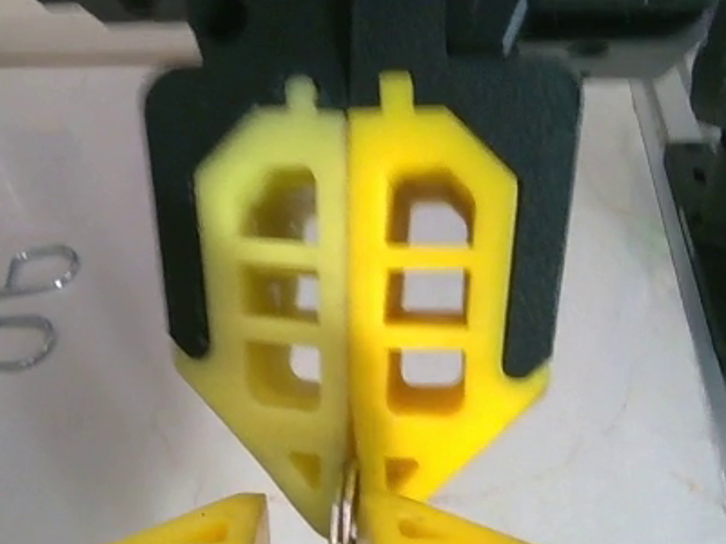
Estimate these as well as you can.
Quick one: depth of the spot at 46,267? Use a full sentence.
The distance between the lens and the spot at 46,267 is 0.456 meters.
How much farther from the viewer is the spot at 40,497 than the spot at 398,28? Use a full sentence.
Taking the spot at 398,28 as the reference, the spot at 40,497 is farther away by 0.246 meters.
Estimate the true distance between the spot at 231,363 and the spot at 396,58. Use a full sentence.
Measured point to point, the spot at 231,363 and the spot at 396,58 are 0.045 meters apart.
How far back from the lens is the spot at 231,363? Use a full sentence.
The distance between the camera and the spot at 231,363 comes out to 0.096 meters.
Estimate how far from the lens the spot at 396,58 is. Use a full sentence.
The distance between the lens and the spot at 396,58 is 0.081 meters.
Are the camera and the spot at 2,9 separated by more than 0.53 meters? Answer yes or no.
yes
Tell me the distance from the viewpoint to the spot at 100,294. Use a full sentence.
Looking through the camera, the spot at 100,294 is about 0.433 meters away.
